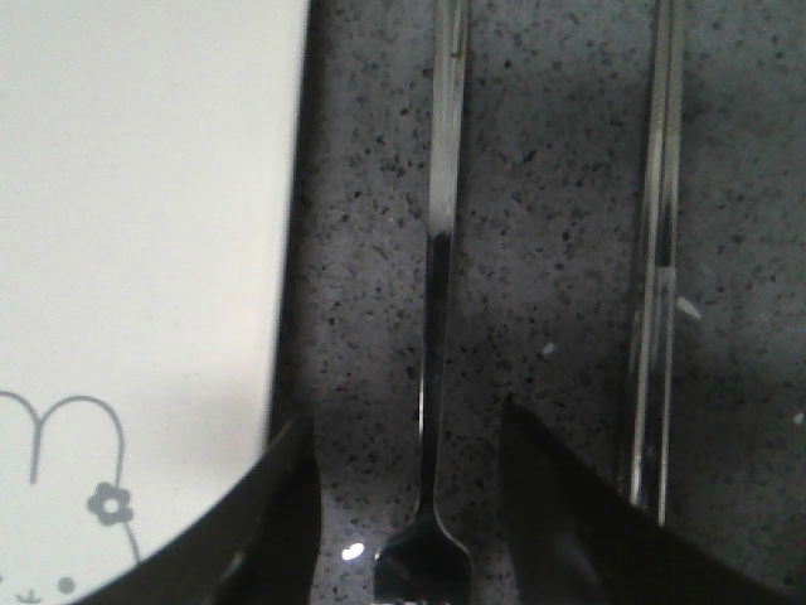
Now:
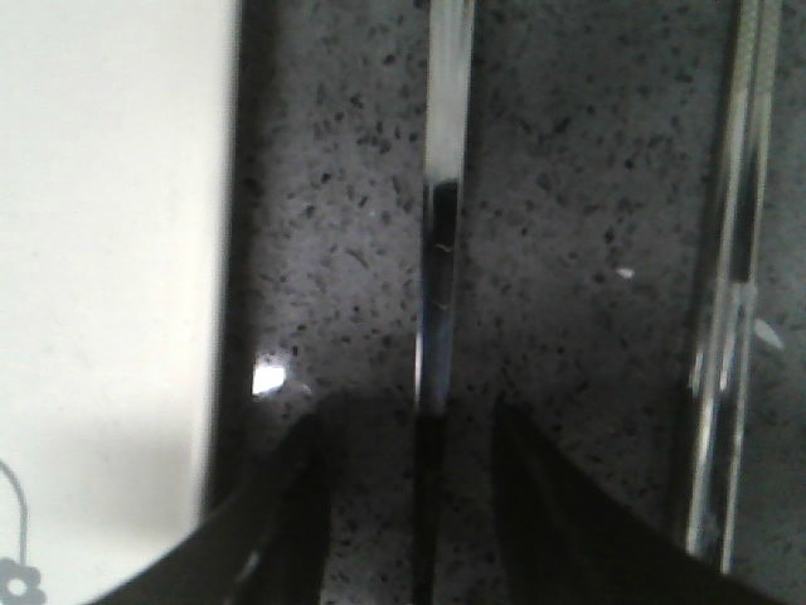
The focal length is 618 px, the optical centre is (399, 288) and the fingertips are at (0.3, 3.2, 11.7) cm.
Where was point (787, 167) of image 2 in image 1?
[696, 185]
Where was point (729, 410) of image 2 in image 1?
[660, 364]
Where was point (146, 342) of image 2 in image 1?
[223, 314]
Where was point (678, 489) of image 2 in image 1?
[625, 429]
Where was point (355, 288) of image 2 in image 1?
[378, 274]
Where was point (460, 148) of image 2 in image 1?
[453, 188]
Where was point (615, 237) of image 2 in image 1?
[570, 236]
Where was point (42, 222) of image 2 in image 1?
[151, 225]
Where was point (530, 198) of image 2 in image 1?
[507, 208]
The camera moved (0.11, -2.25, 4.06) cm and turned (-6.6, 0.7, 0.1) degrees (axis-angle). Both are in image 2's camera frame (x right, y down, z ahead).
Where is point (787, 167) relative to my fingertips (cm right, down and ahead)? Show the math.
In image 1: (696, 185)
Lens distortion: small
Without the rotation = (696, 185) rotated by (6.6, -0.7, -0.1) degrees = (694, 110)
Parallax in x = 694 - 787 = -93 px
Pixels from centre = 694 - 399 = 295 px
Depth = (focal length * move right - pixels from centre * move ahead) / parallax = (618 * 0.11 - 295 * 4.06) / (-93) = (67.98 - 1197.7) / (-93) = -1129.72 / (-93) = 12.1 cm
Right of the camera = (x - centre x) * depth / focal length = (787 - 399) * 12.1 / 618 = 7.6 cm
Down from the camera = (y - centre y) * depth / focal length = (167 - 288) * 12.1 / 618 = -2.4 cm
Offset = (right, down, depth) - fingertips = (7.6, -2.4, 12.1) - (0.3, 3.2, 11.7) = (7.3, -5.6, 0.4) cm
If I closed now, would that point be between the fingertips? no
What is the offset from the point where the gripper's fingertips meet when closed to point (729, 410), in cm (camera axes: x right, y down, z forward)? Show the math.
In image 1: (660, 364)
Lens distortion: small
Without the rotation = (660, 364) rotated by (6.6, -0.7, -0.1) degrees = (649, 292)
Parallax in y = 292 - 410 = -118 px
Pixels from centre = 292 - 288 = 4 px
Depth = (focal length * move down - pixels from centre * move ahead) / parallax = (618 * (-2.25) - 4 * 4.06) / (-118) = (-1390.5 - 16.24) / (-118) = -1406.74 / (-118) = 11.9 cm
Right of the camera = (x - centre x) * depth / focal length = (729 - 399) * 11.9 / 618 = 6.4 cm
Down from the camera = (y - centre y) * depth / focal length = (410 - 288) * 11.9 / 618 = 2.3 cm
Offset = (right, down, depth) - fingertips = (6.4, 2.3, 11.9) - (0.3, 3.2, 11.7) = (6.1, -0.9, 0.2) cm
If I closed now, would that point be between the fingertips? no
